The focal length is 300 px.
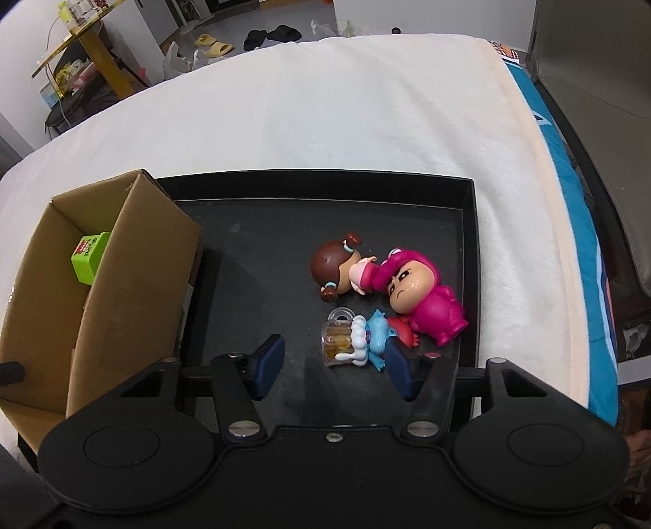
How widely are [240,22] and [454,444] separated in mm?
2604

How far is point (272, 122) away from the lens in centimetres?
31.1

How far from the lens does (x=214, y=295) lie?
22.2cm

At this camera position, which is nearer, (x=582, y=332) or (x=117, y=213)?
(x=582, y=332)

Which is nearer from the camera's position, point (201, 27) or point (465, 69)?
point (465, 69)

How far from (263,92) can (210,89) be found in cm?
11.9

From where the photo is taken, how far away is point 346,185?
222 mm

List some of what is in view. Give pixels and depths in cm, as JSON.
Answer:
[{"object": "brown-haired doll", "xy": [333, 271], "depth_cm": 18.7}, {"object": "black tray", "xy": [468, 228], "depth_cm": 19.4}]

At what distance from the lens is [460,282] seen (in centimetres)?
19.3

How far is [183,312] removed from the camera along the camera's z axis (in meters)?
0.200

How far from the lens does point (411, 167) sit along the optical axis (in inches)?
9.63

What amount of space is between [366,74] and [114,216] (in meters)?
0.319

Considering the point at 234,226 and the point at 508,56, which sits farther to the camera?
the point at 508,56

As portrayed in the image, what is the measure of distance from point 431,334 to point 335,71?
1.128 feet

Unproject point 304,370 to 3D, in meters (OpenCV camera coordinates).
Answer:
(-0.020, 0.065, 0.187)

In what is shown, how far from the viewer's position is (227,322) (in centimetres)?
21.0

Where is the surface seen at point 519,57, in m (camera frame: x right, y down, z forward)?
(0.852, -0.983, 0.949)

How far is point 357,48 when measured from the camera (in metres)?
0.352
